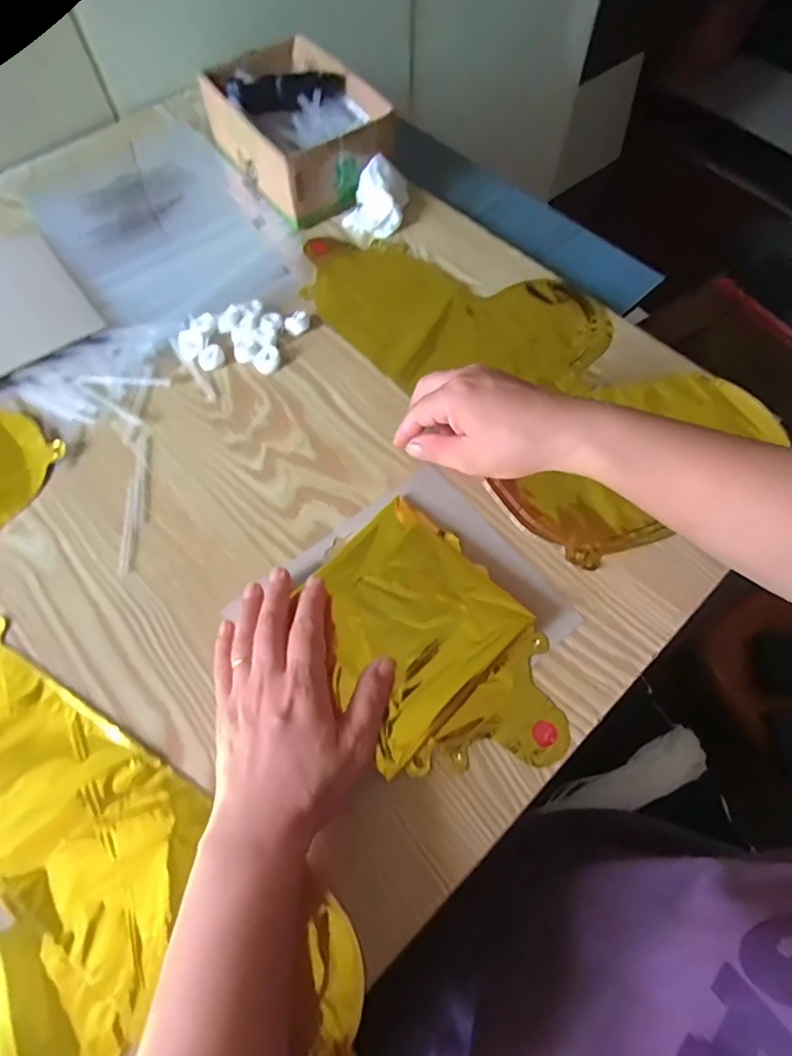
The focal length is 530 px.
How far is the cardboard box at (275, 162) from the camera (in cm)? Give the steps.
Edges: (214, 67), (352, 206)
Physical size ≈ 20.2 cm
Size in pixels = sqrt((352 - 214)^2 + (206 - 67)^2) = 196 px
Distance = focal length * physical size / size in pixels = 530 * 20.2 / 196 = 54.6 cm
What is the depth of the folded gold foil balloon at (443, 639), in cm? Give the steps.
Edges: (399, 497), (399, 775)
Physical size ≈ 18.4 cm
Size in pixels = 775 - 497 = 278 px
Distance = focal length * physical size / size in pixels = 530 * 18.4 / 278 = 35.1 cm
